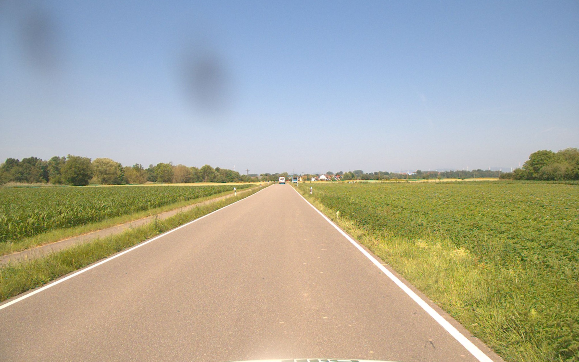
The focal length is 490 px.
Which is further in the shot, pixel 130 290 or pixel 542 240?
pixel 542 240

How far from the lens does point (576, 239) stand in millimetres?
11625

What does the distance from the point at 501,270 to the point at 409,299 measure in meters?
1.62

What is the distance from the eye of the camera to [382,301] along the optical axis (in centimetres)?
625

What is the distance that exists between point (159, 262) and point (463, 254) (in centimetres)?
580

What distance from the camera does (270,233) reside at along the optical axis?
14.4 meters

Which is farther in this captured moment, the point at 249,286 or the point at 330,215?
the point at 330,215

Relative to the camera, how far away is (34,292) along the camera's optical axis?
748 cm

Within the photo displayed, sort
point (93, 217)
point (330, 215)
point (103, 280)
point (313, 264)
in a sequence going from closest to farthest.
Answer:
point (103, 280), point (313, 264), point (330, 215), point (93, 217)

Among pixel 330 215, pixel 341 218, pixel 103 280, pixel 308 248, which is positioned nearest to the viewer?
pixel 103 280

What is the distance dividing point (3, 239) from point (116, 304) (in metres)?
12.2

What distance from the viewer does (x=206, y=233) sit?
15159 millimetres

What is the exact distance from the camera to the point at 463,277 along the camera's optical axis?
7.08m

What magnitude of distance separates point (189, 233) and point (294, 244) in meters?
4.75

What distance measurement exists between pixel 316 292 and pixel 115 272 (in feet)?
13.4

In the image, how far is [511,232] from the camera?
1309 centimetres

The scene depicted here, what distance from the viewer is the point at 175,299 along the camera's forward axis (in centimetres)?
655

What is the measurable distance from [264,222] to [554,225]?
31.6ft

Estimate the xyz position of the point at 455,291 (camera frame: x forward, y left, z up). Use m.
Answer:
(6.36, -2.17, -1.37)

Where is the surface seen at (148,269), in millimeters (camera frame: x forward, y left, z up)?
(9041, 2606, -1549)

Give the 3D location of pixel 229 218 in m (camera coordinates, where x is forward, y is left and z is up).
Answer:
(21.15, 2.61, -1.53)

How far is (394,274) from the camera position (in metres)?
7.99

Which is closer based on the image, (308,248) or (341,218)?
(308,248)
